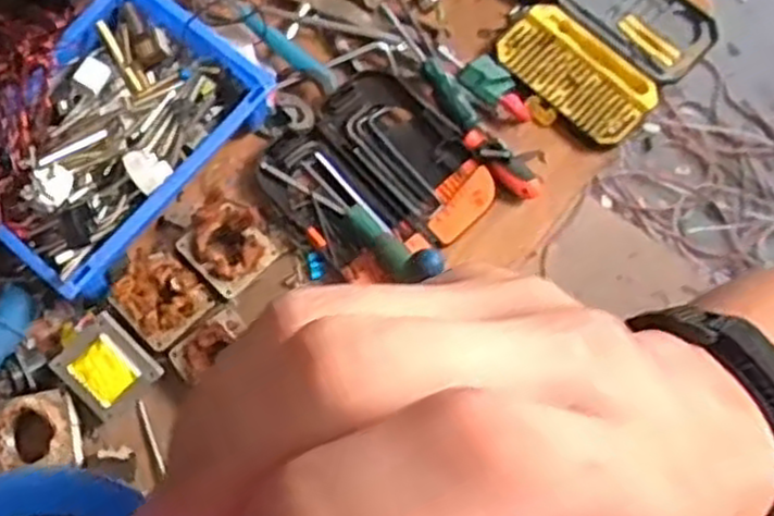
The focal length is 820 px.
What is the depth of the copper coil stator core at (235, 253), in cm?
87.2
